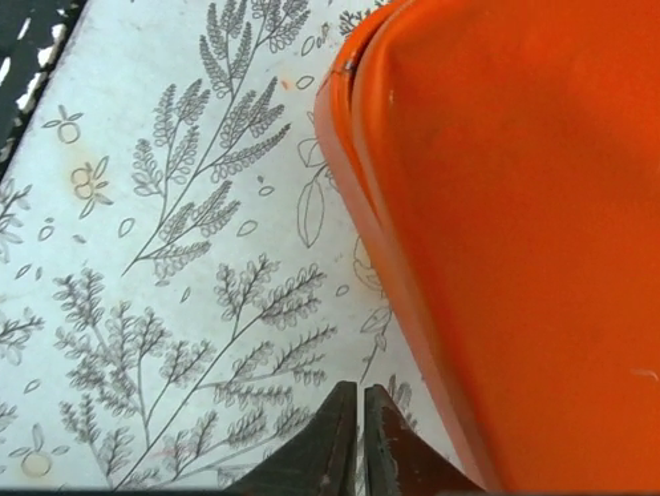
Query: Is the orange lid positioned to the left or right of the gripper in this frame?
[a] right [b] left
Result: [a] right
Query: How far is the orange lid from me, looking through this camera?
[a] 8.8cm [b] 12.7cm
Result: [b] 12.7cm
